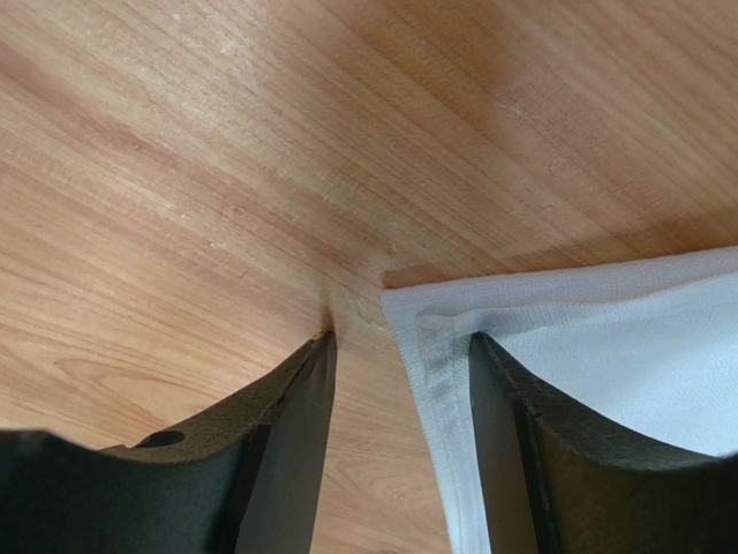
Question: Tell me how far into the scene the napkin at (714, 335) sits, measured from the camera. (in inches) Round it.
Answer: approximately 5 in

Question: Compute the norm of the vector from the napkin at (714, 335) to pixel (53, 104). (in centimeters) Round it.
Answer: approximately 18 cm

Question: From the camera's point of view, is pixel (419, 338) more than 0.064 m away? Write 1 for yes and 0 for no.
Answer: 1

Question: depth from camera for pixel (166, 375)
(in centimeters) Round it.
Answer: approximately 16 cm

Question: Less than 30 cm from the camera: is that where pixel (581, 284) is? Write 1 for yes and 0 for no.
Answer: 1

